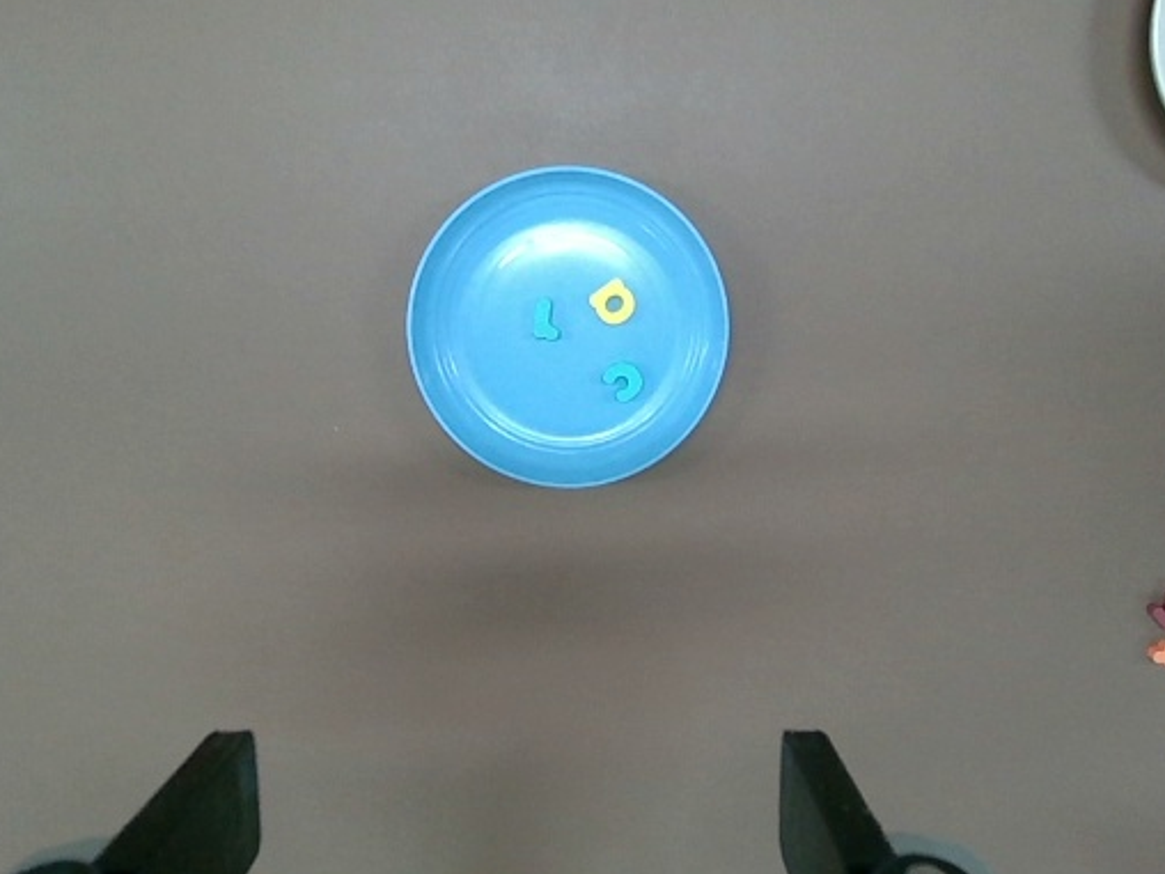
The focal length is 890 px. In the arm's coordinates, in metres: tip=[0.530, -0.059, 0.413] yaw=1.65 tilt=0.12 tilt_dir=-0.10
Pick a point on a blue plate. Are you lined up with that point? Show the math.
Blue plate: pixel (567, 310)
Where the gripper would land: (575, 377)
Gap right in the picture ≈ -0.004 m
Gap up in the picture ≈ 0.042 m
Picture right, in the arm's axes = (cos(yaw), sin(yaw)) = (cos(1.65), sin(1.65)) = (-0.079, 0.997)
Picture up, in the arm's axes = (-sin(yaw), cos(yaw)) = (-0.997, -0.079)
Move = gap right * picture right + gap up * picture up = -0.004 * (-0.079, 0.997) + 0.042 * (-0.997, -0.079) = (-0.042, -0.007) m
Goal = tip + move = (0.530, -0.059) + (-0.042, -0.007) = (0.488, -0.066) m
Length of the move = sqrt((-0.042)^2 + (-0.007)^2) = 0.043 m
Lined up (within 0.02 m)? 0.043 >= 0.02, so no
